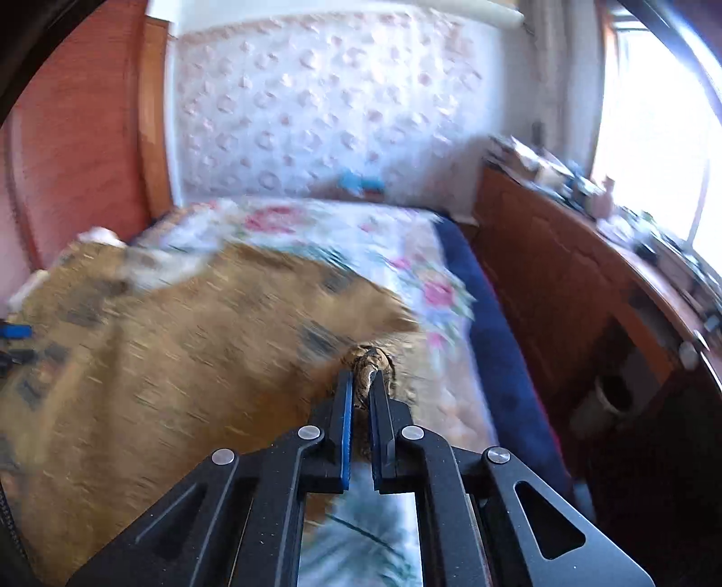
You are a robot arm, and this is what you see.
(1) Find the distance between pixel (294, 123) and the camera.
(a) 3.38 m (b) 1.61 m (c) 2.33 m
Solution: b
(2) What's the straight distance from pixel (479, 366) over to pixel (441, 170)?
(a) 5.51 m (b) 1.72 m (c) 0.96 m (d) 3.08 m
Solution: b
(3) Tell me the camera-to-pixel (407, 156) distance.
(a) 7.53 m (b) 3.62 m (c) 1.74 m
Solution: c
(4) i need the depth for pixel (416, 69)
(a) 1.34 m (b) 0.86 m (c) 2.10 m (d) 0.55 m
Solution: a
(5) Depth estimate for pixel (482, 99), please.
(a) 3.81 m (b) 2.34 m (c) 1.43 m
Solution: c
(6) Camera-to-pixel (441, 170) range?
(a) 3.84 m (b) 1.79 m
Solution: b
